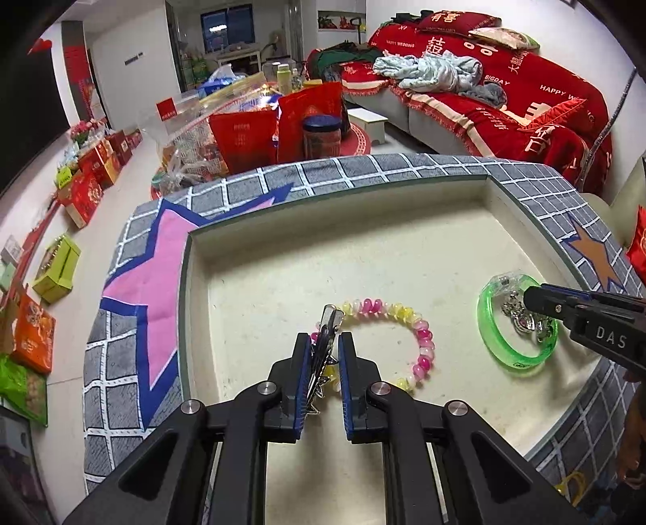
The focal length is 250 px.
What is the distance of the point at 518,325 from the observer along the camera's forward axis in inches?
5.42

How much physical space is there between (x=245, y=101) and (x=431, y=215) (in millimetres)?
740

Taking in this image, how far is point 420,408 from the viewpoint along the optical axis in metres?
0.068

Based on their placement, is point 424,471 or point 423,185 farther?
point 423,185

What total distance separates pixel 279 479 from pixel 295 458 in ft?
0.052

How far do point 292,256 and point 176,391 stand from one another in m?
0.126

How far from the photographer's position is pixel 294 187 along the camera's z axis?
241 millimetres

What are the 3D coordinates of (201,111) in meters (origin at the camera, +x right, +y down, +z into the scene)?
(-0.418, -0.553, 0.624)

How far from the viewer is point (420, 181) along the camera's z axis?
190 mm

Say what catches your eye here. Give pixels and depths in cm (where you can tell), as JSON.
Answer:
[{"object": "red-covered sofa", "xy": [525, 105]}, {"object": "metal hair clip", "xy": [325, 343], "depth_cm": 12.2}, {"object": "shallow cream tray", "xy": [250, 259], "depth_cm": 18.1}, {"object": "pink-yellow bead bracelet", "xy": [404, 327]}]

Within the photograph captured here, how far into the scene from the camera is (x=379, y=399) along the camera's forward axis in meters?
0.071

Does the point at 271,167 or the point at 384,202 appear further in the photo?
the point at 271,167

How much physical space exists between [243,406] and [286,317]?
91mm

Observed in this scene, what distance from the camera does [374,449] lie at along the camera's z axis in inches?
4.18

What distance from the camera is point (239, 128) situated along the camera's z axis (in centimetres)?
45.2

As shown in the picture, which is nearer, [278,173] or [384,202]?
[384,202]

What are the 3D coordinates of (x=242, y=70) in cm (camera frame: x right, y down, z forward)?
(-169.4, -418.2, 355.0)

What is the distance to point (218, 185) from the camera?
247mm
